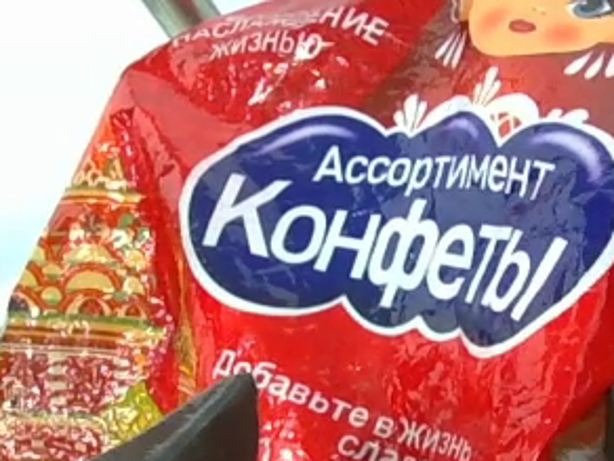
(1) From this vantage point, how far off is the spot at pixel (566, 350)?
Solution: 14 cm, roughly.
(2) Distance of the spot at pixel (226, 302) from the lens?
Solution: That's 20 cm.
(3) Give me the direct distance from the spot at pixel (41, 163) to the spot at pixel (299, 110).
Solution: Around 35 cm.
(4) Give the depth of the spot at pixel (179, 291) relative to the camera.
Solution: Looks like 22 cm.
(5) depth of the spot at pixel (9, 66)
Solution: 50 cm, roughly.
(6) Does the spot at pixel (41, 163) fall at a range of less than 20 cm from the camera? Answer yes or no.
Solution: no
